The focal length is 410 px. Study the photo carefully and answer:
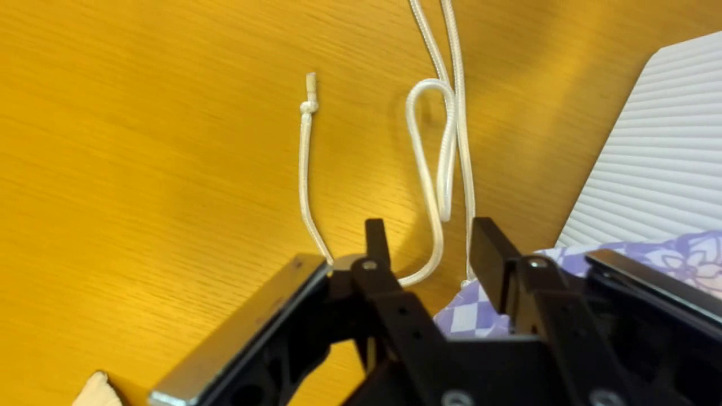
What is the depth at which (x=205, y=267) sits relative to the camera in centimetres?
31.3

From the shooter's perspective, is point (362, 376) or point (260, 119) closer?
point (260, 119)

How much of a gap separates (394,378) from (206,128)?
0.26m

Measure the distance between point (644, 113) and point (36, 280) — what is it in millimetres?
448

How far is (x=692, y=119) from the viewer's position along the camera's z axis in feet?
0.75

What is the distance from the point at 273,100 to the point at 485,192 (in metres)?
0.17

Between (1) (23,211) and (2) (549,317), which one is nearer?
(2) (549,317)

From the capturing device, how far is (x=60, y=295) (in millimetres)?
318

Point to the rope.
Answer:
(450, 127)

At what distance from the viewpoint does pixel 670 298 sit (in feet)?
0.35

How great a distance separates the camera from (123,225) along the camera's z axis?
1.008ft

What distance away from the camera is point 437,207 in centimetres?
30.7

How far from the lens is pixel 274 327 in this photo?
9.7 cm

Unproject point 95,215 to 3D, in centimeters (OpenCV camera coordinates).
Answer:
(-19.7, 0.8, 30.6)

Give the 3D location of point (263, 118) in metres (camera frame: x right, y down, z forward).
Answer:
(-0.070, -0.061, 0.293)

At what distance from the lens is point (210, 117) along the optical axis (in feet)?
0.96

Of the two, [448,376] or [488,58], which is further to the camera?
[488,58]

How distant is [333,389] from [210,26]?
28.7 cm
